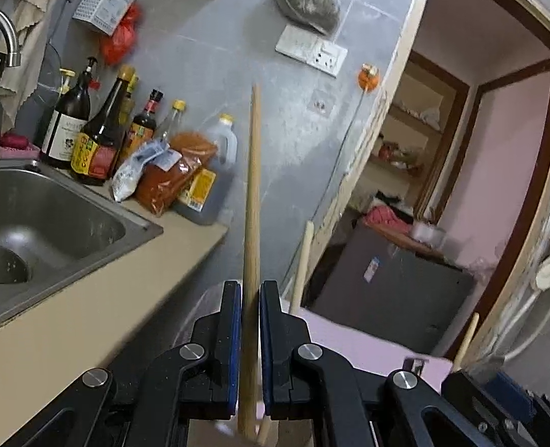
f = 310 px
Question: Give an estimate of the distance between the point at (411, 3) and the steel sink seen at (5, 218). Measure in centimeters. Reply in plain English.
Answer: Straight line: 114.0 centimeters.

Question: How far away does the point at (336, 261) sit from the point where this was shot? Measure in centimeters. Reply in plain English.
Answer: I'd estimate 169.4 centimeters.

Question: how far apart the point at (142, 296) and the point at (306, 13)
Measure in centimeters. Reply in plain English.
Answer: ~69.5 centimeters

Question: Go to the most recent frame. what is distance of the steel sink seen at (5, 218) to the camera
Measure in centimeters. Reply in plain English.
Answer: Depth: 44.3 centimeters.

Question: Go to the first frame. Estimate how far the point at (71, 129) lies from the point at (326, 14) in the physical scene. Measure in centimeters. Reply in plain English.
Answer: It's about 64.9 centimeters.

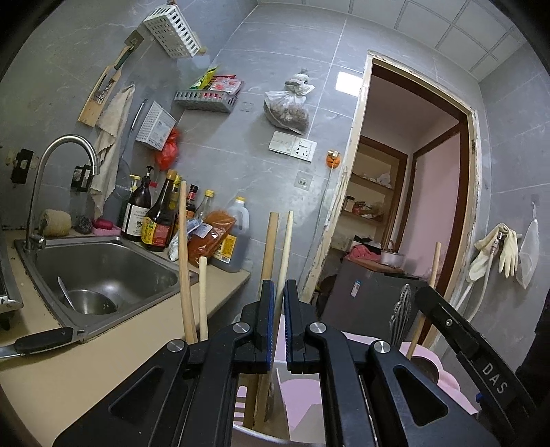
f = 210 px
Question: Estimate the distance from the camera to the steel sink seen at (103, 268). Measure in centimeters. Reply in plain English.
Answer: Depth: 47.3 centimeters.

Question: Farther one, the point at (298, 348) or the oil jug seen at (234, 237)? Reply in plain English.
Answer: The oil jug seen at (234, 237) sits farther back.

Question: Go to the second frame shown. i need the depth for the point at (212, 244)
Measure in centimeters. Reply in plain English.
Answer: Somewhere near 64.8 centimeters.

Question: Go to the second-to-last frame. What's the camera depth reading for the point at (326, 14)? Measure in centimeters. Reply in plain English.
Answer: Roughly 62.3 centimeters from the viewpoint.

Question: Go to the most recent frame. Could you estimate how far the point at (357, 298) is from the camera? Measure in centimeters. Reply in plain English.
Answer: The camera is 112.2 centimeters from the point at (357, 298).

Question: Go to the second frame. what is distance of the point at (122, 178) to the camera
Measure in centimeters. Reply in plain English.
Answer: I'd estimate 59.3 centimeters.

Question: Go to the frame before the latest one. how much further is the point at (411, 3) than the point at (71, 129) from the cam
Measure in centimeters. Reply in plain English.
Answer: The point at (411, 3) sits 12.2 centimeters further back.

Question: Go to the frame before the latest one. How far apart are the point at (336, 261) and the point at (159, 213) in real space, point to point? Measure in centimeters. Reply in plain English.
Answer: 124.5 centimeters

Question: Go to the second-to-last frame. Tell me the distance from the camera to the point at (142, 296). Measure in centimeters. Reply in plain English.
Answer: 33.1 centimeters, roughly.

